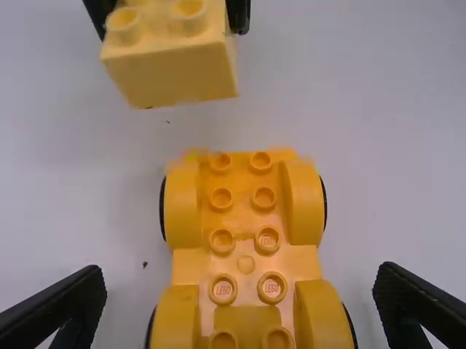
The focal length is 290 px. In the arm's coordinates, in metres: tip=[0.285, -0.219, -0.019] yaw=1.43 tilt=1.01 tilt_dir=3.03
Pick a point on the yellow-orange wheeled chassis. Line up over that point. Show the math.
Yellow-orange wheeled chassis: at (245, 251)
Where the gripper would land: (240, 280)
Offset right in the picture ≈ 0.003 m
Offset up in the picture ≈ 0.009 m
Picture right, in the arm's axes = (cos(yaw), sin(yaw)) = (cos(1.43), sin(1.43)) = (0.140, 0.990)
Picture up, in the arm's axes = (-sin(yaw), cos(yaw)) = (-0.990, 0.140)
Move = offset right × picture right + offset up × picture up = 0.003 × (0.140, 0.990) + 0.009 × (-0.990, 0.140) = (-0.008, 0.004) m
Target = tip + move = (0.285, -0.219) + (-0.008, 0.004) = (0.277, -0.215) m
Distance to move = √((-0.008)² + 0.004²) = 0.009 m
Lined up before the move (within 0.02 m)? 0.009 < 0.02, so yes
